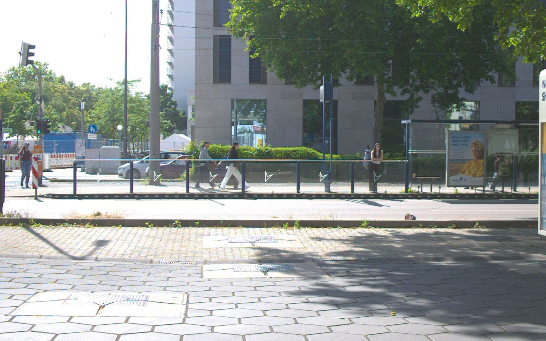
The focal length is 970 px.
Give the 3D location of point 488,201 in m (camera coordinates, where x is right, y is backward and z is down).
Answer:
(6.90, -30.88, 1.07)

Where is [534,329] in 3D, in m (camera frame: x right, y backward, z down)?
(2.32, -8.59, 1.43)

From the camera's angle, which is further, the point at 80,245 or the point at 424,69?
the point at 424,69

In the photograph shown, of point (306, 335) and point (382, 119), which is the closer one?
point (306, 335)

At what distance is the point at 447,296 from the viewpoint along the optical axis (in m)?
10.5

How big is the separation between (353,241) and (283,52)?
4183cm

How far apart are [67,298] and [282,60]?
4925 cm

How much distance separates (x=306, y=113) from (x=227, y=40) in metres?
7.50

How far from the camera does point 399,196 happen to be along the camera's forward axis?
31.6 metres

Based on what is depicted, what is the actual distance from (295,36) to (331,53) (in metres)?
3.06

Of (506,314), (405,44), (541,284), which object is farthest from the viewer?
(405,44)

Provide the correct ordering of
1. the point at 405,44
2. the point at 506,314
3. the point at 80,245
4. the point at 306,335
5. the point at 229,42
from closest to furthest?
1. the point at 306,335
2. the point at 506,314
3. the point at 80,245
4. the point at 405,44
5. the point at 229,42

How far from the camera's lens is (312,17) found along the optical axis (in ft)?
178

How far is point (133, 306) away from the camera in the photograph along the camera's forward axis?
9.36 metres

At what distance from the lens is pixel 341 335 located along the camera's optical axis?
821 centimetres

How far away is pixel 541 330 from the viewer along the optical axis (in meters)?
8.52

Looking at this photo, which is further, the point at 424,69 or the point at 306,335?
the point at 424,69

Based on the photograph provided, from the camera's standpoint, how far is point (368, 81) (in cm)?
5540

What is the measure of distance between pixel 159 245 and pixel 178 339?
7.32 meters

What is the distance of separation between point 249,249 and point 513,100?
5671 centimetres

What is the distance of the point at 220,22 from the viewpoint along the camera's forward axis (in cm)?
6778

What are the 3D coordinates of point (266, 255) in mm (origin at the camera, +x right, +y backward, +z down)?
(-72, -14303, 1293)

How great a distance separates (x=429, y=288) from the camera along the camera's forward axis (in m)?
11.1
